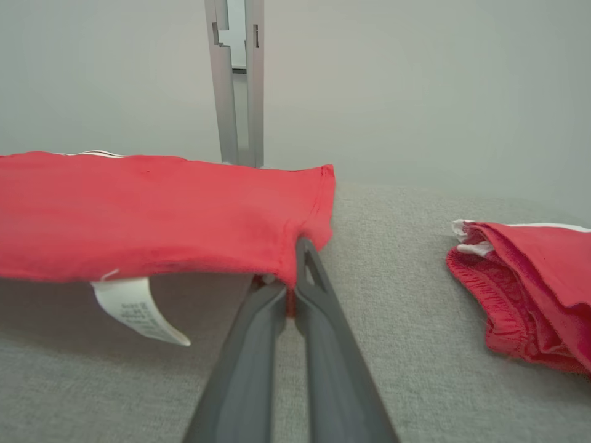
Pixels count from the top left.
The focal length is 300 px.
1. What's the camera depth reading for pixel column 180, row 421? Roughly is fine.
14 centimetres
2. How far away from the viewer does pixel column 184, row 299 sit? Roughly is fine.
19 centimetres
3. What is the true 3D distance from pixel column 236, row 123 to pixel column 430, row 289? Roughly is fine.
53 centimetres
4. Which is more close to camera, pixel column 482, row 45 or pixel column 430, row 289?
pixel column 430, row 289
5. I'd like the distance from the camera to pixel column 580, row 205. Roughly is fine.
68 centimetres
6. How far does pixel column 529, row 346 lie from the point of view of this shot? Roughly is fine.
17 centimetres
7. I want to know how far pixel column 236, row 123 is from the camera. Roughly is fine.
63 centimetres
